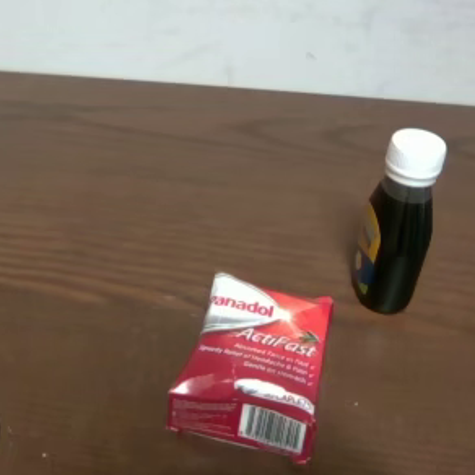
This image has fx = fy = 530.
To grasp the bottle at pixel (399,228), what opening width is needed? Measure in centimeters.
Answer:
Looks like 3.7cm.
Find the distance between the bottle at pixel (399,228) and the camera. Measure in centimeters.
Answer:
The bottle at pixel (399,228) sits about 28.9cm away.
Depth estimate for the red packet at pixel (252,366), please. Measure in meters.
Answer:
Its depth is about 0.249m.
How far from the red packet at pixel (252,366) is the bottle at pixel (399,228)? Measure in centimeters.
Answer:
They're about 11.1cm apart.
